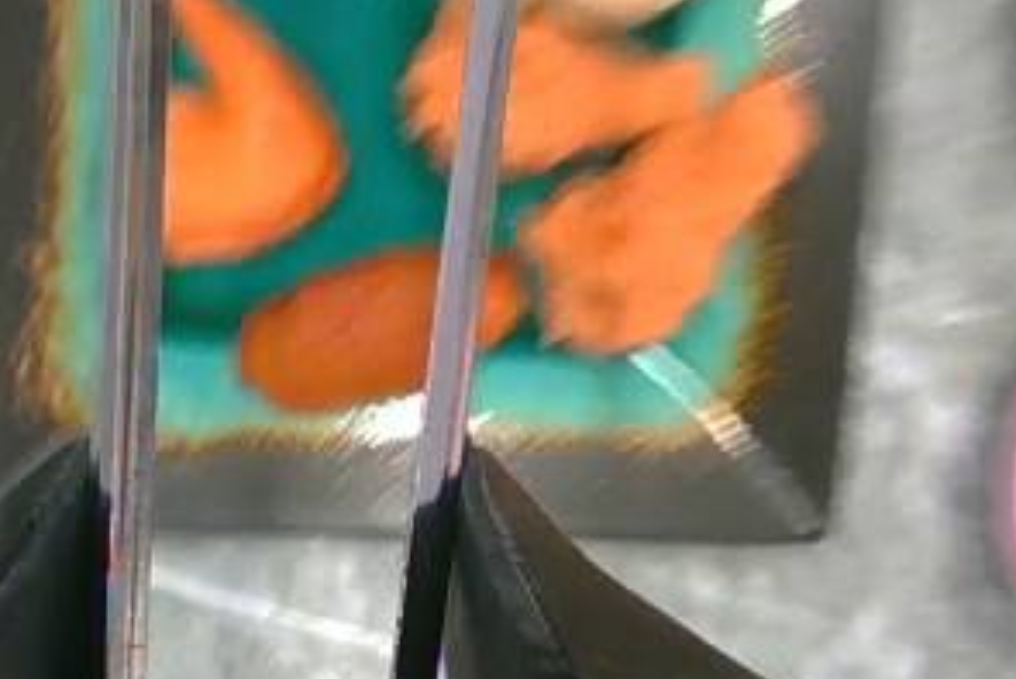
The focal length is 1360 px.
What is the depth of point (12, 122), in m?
0.302
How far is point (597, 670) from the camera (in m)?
0.084
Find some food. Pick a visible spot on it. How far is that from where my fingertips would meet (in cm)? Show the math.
Where the fingertips would meet: pixel (273, 474), depth: about 14.9 cm
Food: pixel (253, 139), depth: about 29.4 cm
Ahead = object depth - fingertip depth = 29.4 - 14.9 = 14.5 cm
Right of the fingertips: about -1.0 cm
Down from the fingertips: about -5.5 cm
Distance = sqrt(ahead^2 + right^2 + down^2) = sqrt(14.5^2 + (-1.0)^2 + (-5.5)^2) = 15.5 cm
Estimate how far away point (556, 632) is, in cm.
9.2
